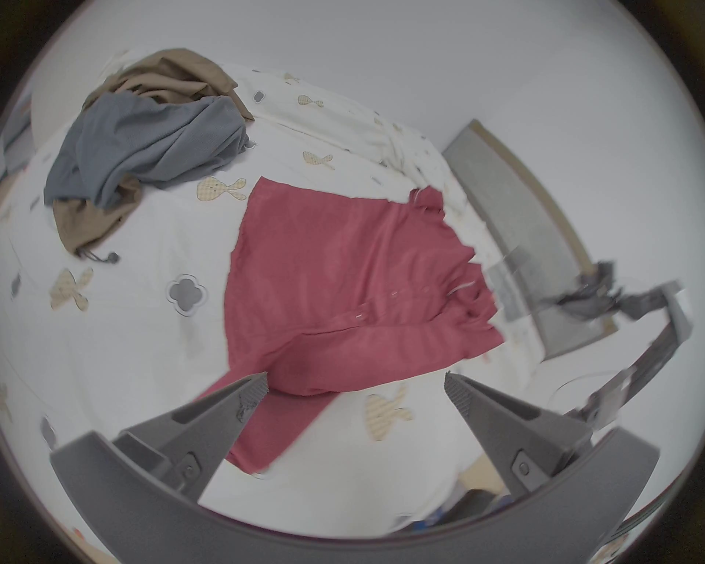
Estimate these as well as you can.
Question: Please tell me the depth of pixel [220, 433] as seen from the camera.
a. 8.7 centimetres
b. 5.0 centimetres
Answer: b

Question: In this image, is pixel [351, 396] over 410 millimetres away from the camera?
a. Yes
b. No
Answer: b

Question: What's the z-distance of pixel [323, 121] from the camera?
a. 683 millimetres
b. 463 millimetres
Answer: b

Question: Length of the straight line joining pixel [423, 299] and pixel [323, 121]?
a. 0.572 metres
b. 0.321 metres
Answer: a

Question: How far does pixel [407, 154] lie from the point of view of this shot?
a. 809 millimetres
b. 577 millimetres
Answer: b

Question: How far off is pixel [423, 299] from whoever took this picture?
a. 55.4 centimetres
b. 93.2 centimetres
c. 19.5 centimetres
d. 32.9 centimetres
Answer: d

